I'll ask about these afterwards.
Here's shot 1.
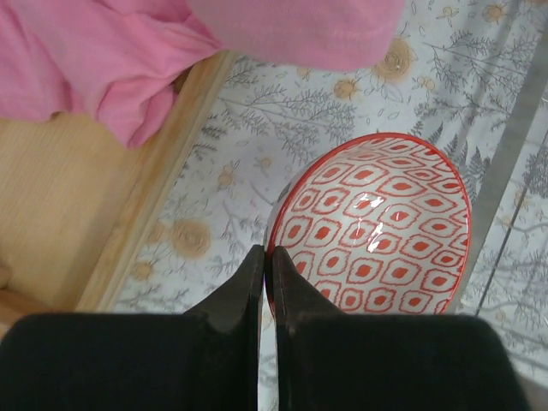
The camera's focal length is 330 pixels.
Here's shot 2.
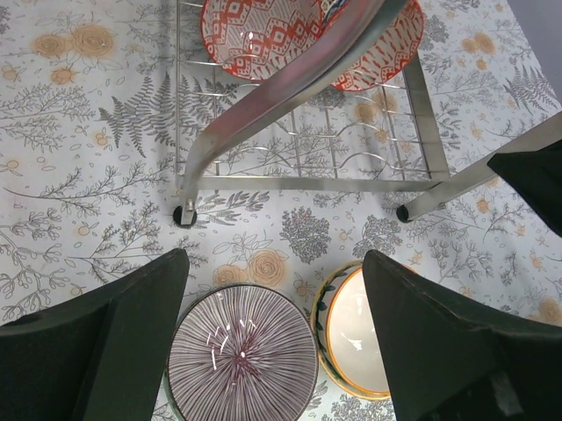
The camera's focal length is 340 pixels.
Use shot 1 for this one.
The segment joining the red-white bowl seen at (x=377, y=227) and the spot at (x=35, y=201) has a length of 305 mm.
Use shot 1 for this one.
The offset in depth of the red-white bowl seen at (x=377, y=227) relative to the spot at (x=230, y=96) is -138 mm.
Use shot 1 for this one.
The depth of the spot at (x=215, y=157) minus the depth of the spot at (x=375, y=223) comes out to 137 mm.
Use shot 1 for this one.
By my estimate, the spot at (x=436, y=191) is 173 mm from the camera.
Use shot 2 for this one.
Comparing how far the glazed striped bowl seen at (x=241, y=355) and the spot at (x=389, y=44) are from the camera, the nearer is the glazed striped bowl seen at (x=241, y=355).
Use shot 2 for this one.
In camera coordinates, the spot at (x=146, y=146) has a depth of 353 mm.
